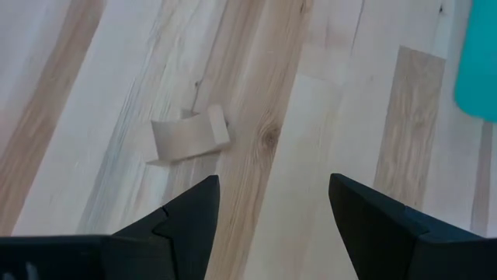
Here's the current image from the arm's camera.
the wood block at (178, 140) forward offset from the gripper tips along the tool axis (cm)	9.1
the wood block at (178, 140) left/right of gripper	left
